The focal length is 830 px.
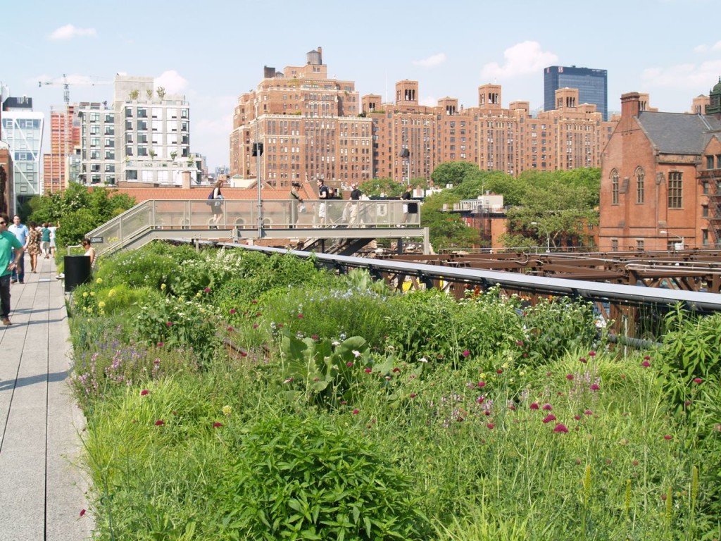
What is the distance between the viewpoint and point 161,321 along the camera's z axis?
27.7 ft

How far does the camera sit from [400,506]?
3.62 meters

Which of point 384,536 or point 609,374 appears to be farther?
point 609,374

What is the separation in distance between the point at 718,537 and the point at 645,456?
0.60m

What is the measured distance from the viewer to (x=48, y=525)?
15.2ft

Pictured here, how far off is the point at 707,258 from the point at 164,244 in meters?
24.0

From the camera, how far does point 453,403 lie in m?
5.44

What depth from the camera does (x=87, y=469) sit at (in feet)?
17.7

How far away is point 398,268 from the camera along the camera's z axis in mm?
11570

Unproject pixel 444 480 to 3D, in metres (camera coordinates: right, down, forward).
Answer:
(0.44, 1.09, 4.29)

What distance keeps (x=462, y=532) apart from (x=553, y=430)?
1.12 metres

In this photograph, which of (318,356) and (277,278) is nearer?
(318,356)

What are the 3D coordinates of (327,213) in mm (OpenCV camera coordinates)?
(-1321, -2239, 32781)

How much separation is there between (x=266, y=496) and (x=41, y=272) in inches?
1061

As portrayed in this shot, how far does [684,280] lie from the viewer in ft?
53.2

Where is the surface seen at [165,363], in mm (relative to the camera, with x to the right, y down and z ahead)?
(-1726, 827, 7359)

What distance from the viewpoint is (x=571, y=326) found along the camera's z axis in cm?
772

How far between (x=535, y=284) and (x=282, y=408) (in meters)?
4.07

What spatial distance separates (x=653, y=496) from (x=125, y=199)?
150 feet

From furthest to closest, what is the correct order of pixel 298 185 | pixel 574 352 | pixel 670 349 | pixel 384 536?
pixel 298 185
pixel 574 352
pixel 670 349
pixel 384 536

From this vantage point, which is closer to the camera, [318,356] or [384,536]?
[384,536]

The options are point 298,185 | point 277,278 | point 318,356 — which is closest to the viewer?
point 318,356

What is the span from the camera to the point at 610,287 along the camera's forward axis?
25.7 ft
